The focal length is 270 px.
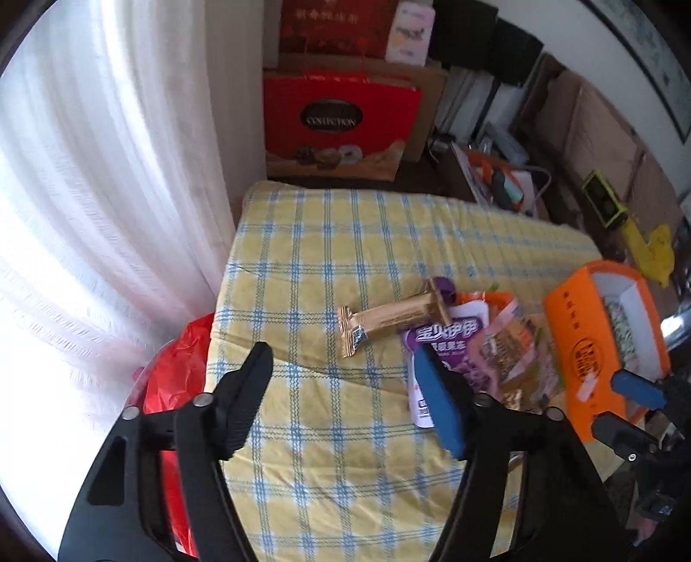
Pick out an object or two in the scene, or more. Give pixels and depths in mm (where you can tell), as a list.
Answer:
- table [328, 437]: 164 mm
- purple pouch [445, 346]: 187 mm
- red gift box [341, 126]: 453 mm
- red bag [177, 372]: 264 mm
- gold bar [389, 318]: 192 mm
- white curtain [99, 182]

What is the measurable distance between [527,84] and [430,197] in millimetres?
988

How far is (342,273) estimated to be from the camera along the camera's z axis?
0.775ft

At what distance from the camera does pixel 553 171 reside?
2.011ft

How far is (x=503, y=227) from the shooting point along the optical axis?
0.978 ft

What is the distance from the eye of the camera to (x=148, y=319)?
1.002 ft

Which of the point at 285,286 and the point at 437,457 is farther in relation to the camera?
the point at 285,286

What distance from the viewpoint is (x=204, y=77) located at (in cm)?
13.0

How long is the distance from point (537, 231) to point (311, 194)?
1.047 feet

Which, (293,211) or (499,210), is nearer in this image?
(293,211)

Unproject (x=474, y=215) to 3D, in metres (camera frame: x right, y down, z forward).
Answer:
(0.164, -0.079, 0.298)

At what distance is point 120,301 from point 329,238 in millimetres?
267

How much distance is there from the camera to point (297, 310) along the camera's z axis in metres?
0.215

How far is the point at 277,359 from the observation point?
0.189 metres

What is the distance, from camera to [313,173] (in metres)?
0.546

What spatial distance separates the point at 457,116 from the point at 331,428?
42.59 inches

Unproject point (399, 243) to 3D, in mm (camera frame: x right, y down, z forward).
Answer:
(56, -35, 260)
